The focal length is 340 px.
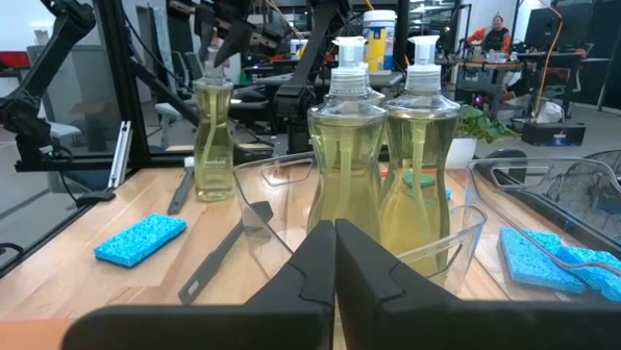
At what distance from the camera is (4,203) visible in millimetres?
2531

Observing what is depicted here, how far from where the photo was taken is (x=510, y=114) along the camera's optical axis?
15.750ft

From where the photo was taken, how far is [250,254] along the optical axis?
42.5 centimetres

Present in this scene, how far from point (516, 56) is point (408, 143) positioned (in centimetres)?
525.7

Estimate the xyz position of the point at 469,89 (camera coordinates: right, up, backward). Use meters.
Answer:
(2.320, 1.257, -4.975)

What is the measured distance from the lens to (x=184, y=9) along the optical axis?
1.668 feet

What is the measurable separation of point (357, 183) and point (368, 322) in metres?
0.203

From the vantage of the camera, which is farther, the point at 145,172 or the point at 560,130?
the point at 560,130

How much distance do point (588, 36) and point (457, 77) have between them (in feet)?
5.000

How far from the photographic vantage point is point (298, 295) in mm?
60

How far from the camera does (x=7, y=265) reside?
1.331 ft

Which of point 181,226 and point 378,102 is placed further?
point 181,226

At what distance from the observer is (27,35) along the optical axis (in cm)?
426.3

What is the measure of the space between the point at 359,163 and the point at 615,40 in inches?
235.56

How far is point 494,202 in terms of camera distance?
1.826 feet

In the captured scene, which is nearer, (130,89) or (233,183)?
(233,183)

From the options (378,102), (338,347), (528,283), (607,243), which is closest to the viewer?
(378,102)

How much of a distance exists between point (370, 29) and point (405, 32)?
0.574 feet

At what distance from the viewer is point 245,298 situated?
0.352 meters

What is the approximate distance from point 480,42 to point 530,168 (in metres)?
5.024

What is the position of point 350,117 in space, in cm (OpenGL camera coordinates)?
(2.8, 4.1, -24.3)

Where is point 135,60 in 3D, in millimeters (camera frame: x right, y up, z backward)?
(-353, 231, -673)

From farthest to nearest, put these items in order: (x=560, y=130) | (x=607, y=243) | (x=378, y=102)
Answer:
(x=560, y=130) > (x=607, y=243) > (x=378, y=102)
